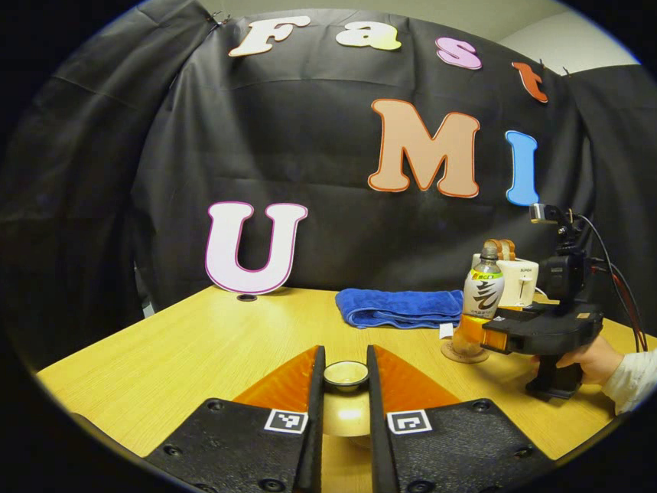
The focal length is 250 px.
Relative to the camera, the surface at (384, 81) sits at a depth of 0.60 metres.
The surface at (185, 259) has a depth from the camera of 0.67 metres.
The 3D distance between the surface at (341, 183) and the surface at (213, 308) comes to 0.50 metres.
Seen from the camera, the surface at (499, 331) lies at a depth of 0.20 metres.
